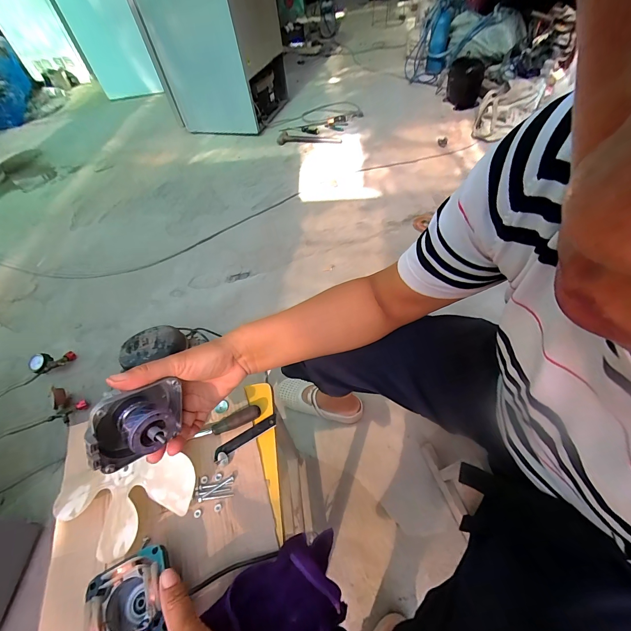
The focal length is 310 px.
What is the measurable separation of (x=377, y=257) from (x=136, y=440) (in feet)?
3.728

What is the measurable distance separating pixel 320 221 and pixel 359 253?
0.237 metres

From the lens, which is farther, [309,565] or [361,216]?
[361,216]

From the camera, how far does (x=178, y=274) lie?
4.106ft

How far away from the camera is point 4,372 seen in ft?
3.511

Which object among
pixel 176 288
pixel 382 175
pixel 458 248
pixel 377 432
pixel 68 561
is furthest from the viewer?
pixel 382 175

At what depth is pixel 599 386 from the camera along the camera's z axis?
21.2 cm

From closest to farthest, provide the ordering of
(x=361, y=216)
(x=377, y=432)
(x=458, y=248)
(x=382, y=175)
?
1. (x=458, y=248)
2. (x=377, y=432)
3. (x=361, y=216)
4. (x=382, y=175)

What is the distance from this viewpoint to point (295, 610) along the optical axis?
0.925 feet

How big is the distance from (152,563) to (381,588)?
56.5cm

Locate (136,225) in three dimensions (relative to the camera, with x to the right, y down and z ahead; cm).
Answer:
(-81.8, -40.7, 141.6)

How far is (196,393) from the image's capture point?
1.176 feet

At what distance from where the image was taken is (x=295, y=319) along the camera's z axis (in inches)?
14.98

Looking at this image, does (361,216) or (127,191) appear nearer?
(361,216)

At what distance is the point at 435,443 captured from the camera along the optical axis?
2.568 ft

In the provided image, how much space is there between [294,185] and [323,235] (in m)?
0.376

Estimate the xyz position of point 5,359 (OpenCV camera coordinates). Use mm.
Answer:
(-1117, 159, 1084)

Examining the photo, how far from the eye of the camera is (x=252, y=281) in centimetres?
122.3

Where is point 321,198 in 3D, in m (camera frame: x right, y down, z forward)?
(0.028, -0.533, 1.457)

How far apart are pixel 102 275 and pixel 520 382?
1.496 m

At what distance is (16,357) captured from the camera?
1091 mm

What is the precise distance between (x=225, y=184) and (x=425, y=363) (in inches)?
57.09

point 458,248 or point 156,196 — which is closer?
point 458,248
